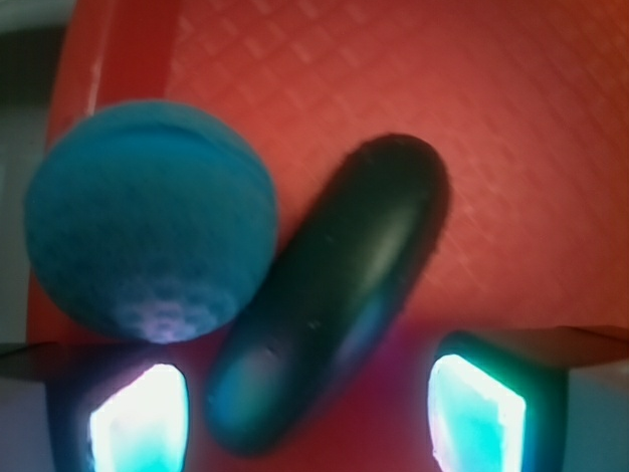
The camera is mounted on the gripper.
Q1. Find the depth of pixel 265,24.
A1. Somewhere near 8.0 centimetres.

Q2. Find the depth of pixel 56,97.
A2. Somewhere near 6.7 centimetres.

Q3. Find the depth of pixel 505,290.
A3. Somewhere near 8.1 centimetres.

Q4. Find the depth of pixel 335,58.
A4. Somewhere near 8.0 centimetres.

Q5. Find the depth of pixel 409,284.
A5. Somewhere near 6.6 centimetres.

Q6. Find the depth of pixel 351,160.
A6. Somewhere near 6.8 centimetres.

